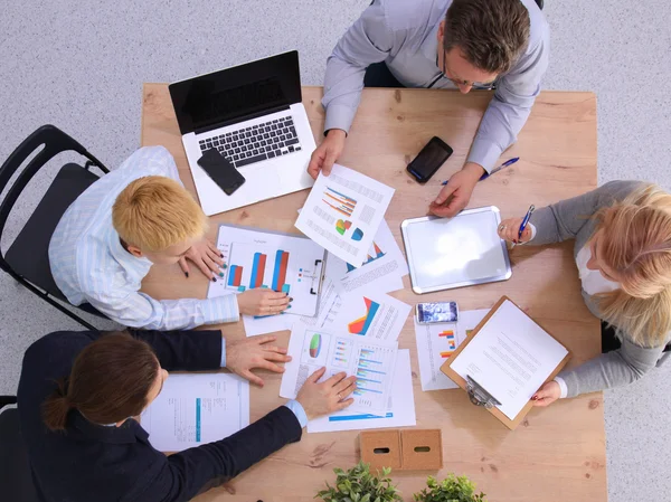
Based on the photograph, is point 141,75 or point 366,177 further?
point 141,75

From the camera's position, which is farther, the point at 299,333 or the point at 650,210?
the point at 299,333

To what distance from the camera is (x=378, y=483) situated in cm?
115

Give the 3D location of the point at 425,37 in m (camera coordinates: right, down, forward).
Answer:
(0.24, -0.56, 1.40)

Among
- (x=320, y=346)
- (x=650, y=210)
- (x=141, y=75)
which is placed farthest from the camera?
(x=141, y=75)

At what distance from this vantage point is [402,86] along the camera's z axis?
169 centimetres

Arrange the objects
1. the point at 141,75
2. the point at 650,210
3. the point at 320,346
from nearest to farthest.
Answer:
1. the point at 650,210
2. the point at 320,346
3. the point at 141,75

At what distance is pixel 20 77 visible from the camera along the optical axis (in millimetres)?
2141

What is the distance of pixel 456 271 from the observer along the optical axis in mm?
1363

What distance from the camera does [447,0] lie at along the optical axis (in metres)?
1.34

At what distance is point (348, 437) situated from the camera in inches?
50.4

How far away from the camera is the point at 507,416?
49.3 inches

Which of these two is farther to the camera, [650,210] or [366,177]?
[366,177]

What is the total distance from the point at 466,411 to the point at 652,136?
159cm

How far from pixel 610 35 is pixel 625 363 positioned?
161 cm

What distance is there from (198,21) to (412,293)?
5.12ft

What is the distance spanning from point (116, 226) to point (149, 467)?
52cm

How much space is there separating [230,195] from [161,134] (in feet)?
0.80

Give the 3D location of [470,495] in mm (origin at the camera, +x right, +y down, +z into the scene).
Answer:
(286, 519, 1125)

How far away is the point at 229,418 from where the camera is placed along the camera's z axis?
1277 millimetres

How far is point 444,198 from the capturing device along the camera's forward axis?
1359mm

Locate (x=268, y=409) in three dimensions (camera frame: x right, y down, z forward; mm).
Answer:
(-161, 385, 1288)

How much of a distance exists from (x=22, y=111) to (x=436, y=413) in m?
1.96
